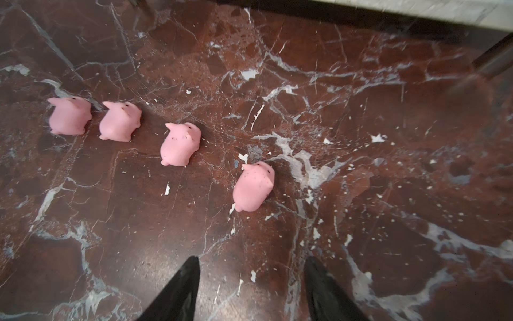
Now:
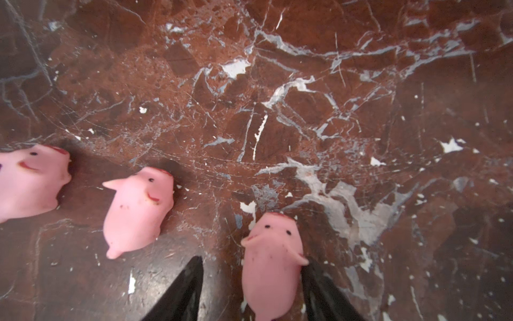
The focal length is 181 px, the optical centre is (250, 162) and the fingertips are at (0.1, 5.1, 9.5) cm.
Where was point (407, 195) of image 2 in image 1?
[342, 163]
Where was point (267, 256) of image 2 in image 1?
[252, 177]
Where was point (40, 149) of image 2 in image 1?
[129, 104]
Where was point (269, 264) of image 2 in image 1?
[252, 181]
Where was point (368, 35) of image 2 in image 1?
[338, 64]
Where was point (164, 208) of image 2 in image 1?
[195, 145]
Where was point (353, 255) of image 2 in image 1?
[302, 193]
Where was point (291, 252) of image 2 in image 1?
[266, 179]
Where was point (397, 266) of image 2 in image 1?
[328, 203]
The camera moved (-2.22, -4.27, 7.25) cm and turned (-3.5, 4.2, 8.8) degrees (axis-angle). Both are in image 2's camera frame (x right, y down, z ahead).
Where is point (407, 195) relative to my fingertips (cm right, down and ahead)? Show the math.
In image 1: (342, 163)
Lens distortion: small
Without the rotation = (342, 163) rotated by (3.5, -4.2, -8.8) degrees = (325, 139)
Disparity in x = 325 - 407 = -82 px
Pixels from centre = 325 - 250 = 75 px
Depth = (focal length * move right - pixels from centre * move ahead) / disparity = (181 * (-2.22) - 75 * 7.25) / (-82) = (-401.82 - 543.75) / (-82) = -945.57 / (-82) = 11.5 cm
Right of the camera = (x - centre x) * depth / focal length = (407 - 250) * 11.5 / 181 = 10.0 cm
Down from the camera = (y - centre y) * depth / focal length = (195 - 162) * 11.5 / 181 = 2.1 cm
Offset = (right, down, depth) - fingertips = (10.0, 2.1, 11.5) - (0.1, 5.1, 9.5) = (9.9, -3.0, 2.0) cm
Between the fingers? no
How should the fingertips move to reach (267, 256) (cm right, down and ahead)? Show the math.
In image 1: (252, 177)
Lens distortion: small
Without the rotation = (252, 177) rotated by (3.5, -4.2, -8.8) degrees = (240, 166)
Disparity in y = 166 - 256 = -90 px
Pixels from centre = 166 - 162 = 4 px
Depth = (focal length * move down - pixels from centre * move ahead) / disparity = (181 * (-4.27) - 4 * 7.25) / (-90) = (-772.87 - 29) / (-90) = -801.87 / (-90) = 8.9 cm
Right of the camera ~ 0.8 cm
Down from the camera ~ 4.3 cm
Offset = (right, down, depth) - fingertips = (0.8, 4.3, 8.9) - (0.1, 5.1, 9.5) = (0.7, -0.8, -0.6) cm
Between the fingers? yes
